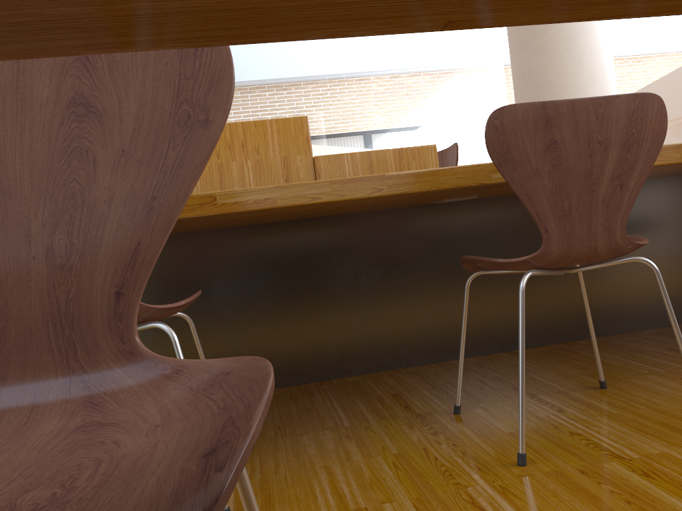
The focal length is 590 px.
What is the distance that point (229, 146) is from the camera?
2191mm

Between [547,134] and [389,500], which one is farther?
[547,134]

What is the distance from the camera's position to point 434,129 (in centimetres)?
699

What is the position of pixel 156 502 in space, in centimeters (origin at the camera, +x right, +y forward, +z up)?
(-7, 23, -10)

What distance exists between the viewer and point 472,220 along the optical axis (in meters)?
2.09

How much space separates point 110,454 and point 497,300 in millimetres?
1905

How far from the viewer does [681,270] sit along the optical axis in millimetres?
2223

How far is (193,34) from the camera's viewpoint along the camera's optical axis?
0.71 ft

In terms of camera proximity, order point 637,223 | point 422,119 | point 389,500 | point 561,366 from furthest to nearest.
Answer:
point 422,119 > point 637,223 > point 561,366 > point 389,500

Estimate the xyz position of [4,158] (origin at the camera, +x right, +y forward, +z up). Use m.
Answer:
(-0.28, 0.49, 0.08)

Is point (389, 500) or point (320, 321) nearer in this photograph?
point (389, 500)

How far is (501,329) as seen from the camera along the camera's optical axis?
2.11 metres

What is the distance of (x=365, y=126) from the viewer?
6858 mm

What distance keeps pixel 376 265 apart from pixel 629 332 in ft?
3.26

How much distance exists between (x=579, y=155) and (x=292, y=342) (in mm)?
1161

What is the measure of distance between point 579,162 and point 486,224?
95cm

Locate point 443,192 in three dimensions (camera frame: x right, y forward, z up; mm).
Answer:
(249, 1439, 153)

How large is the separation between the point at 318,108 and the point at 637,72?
332 cm

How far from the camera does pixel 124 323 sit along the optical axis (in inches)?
18.7

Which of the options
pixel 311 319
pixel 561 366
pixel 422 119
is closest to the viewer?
pixel 561 366

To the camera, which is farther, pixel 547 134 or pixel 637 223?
pixel 637 223

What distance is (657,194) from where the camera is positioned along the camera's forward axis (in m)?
2.21

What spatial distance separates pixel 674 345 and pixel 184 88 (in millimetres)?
1917
